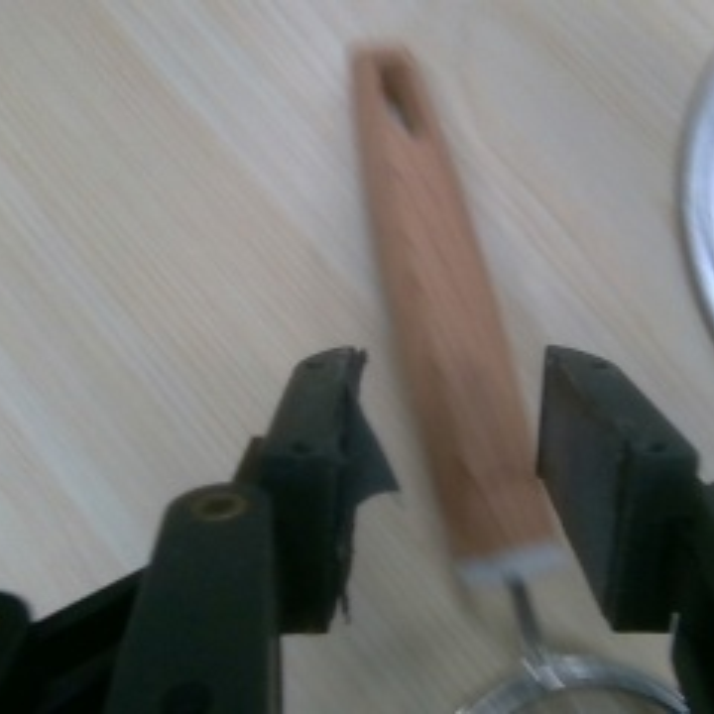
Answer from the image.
Would the wooden handle at column 438, row 343 make it through a 6 cm-wide passage? Return a boolean.
Answer:
True
How far away from the viewer does the wooden handle at column 438, row 343 sit? A rough figure will do.
Answer:
14 cm.
How long would the wooden handle at column 438, row 343 be if I held it up to a ruler? A rough figure will do.
Answer:
12 cm.
